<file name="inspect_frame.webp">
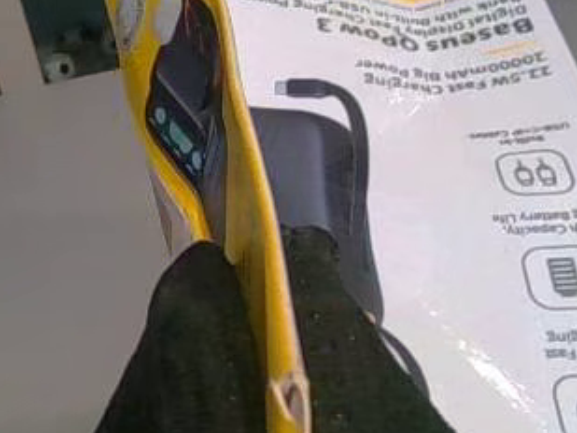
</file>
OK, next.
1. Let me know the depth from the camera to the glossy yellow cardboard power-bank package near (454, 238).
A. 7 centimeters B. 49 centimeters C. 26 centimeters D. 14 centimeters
D
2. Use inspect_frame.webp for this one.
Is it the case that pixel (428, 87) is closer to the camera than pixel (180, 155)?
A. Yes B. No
B
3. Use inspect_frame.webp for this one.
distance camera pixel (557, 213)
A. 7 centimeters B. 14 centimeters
B
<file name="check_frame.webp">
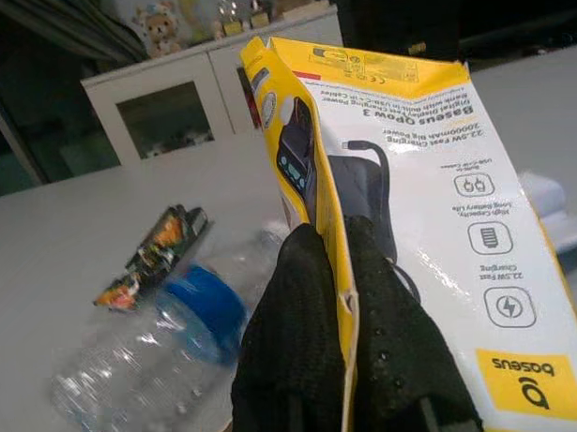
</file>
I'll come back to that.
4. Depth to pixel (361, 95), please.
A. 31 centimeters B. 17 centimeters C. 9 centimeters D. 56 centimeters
B
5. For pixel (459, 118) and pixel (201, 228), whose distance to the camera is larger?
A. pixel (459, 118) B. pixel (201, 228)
B
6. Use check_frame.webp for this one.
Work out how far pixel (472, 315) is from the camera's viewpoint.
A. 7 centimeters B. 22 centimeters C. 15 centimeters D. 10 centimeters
D
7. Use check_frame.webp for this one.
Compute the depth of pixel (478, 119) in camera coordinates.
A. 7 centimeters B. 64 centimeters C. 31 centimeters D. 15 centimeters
D
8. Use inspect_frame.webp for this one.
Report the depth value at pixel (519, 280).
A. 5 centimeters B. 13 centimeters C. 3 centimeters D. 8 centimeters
B
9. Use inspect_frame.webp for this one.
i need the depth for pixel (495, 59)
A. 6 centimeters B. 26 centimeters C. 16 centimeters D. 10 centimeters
C
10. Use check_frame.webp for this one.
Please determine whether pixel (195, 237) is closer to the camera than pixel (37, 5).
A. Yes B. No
A
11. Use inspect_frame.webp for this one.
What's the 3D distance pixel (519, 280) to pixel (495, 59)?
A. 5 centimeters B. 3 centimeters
A
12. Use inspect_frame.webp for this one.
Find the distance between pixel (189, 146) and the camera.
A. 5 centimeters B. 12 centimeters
B
